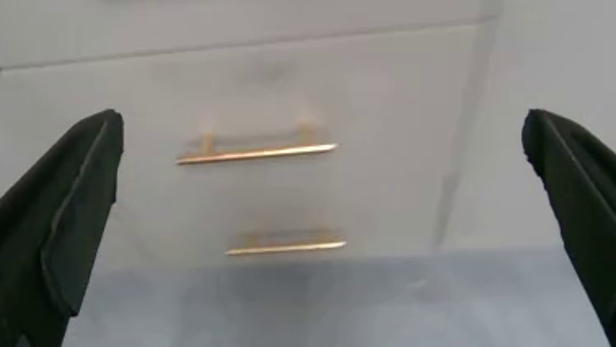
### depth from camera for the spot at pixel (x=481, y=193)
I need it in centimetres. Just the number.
67.0

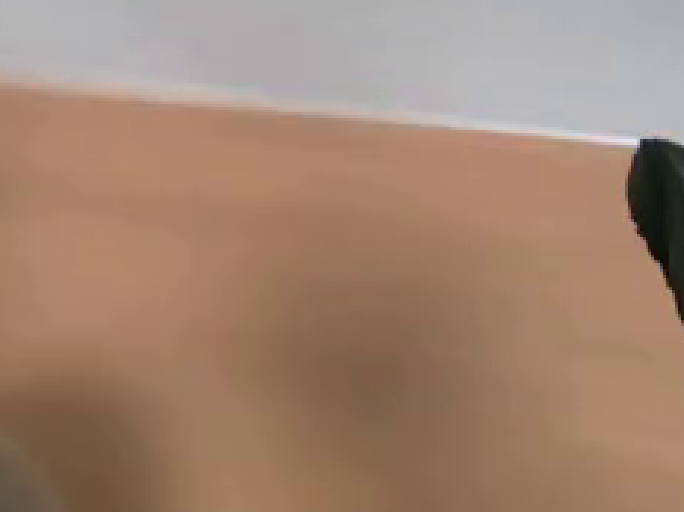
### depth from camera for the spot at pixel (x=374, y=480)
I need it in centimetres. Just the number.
52.0

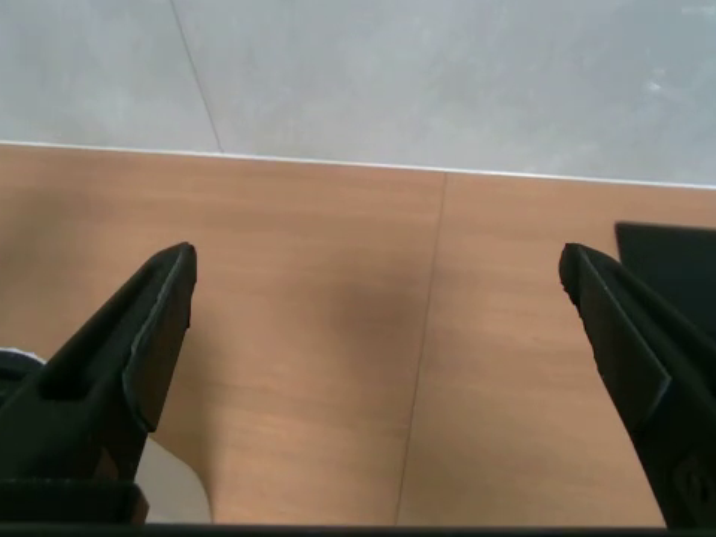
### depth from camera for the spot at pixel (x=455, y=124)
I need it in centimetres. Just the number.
56.3

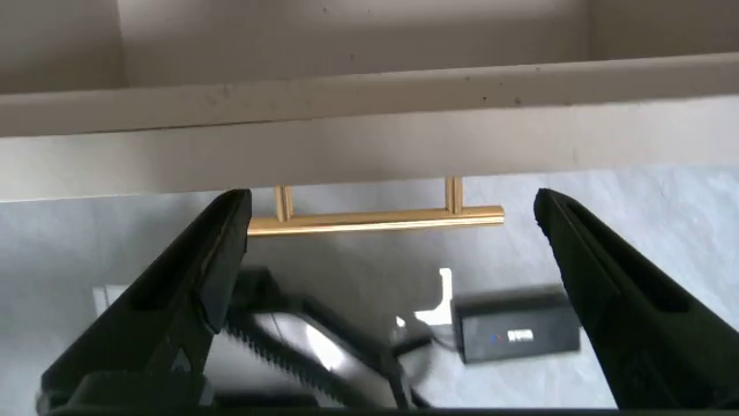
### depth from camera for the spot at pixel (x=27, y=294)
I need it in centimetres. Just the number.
52.6

